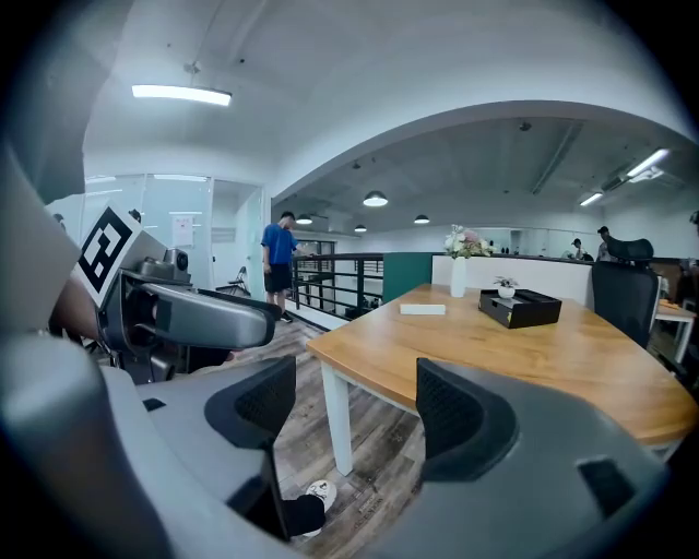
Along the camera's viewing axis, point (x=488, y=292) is 1.8 feet out.
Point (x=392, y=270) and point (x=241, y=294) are 14.0 feet apart.
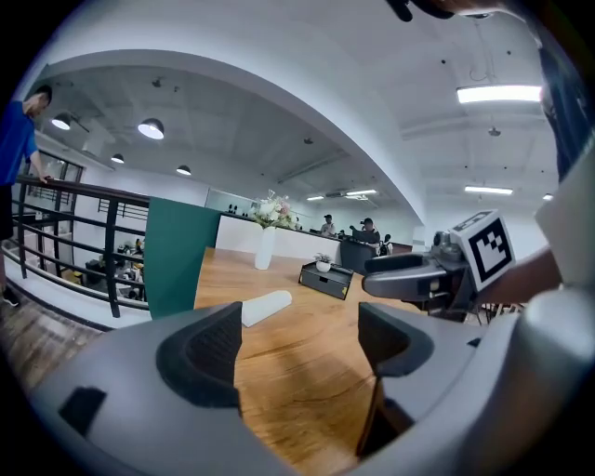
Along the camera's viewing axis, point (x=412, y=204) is 9.0 feet out.
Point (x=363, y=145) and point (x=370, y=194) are 12.5 feet apart.
